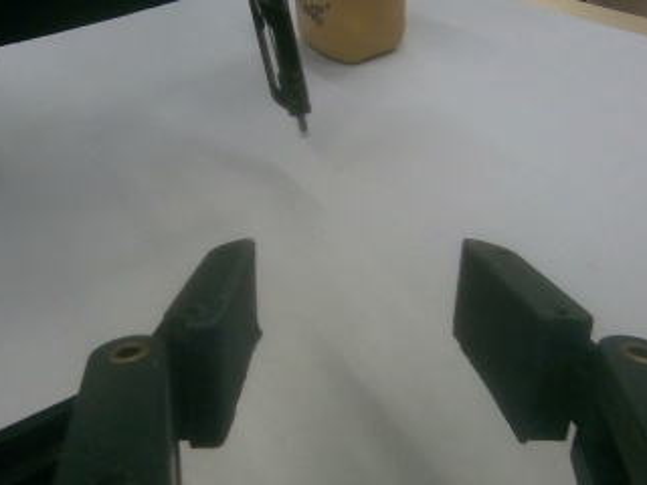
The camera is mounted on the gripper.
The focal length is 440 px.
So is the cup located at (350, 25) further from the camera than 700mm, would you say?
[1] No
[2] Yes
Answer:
1
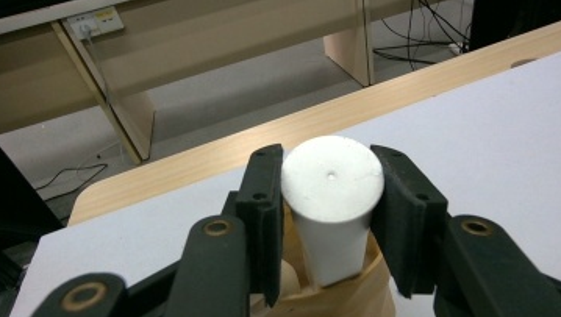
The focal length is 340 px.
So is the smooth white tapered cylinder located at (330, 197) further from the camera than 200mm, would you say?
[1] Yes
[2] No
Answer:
2
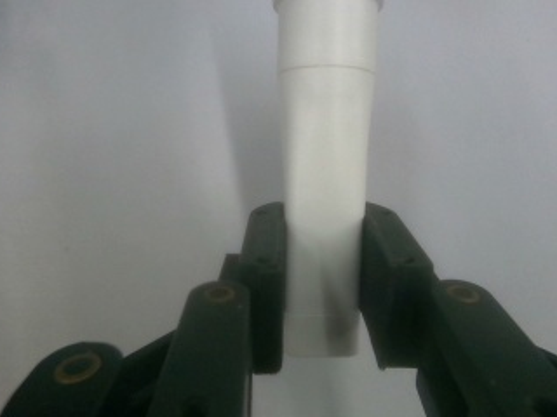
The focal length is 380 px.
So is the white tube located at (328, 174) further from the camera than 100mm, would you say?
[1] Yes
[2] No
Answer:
2
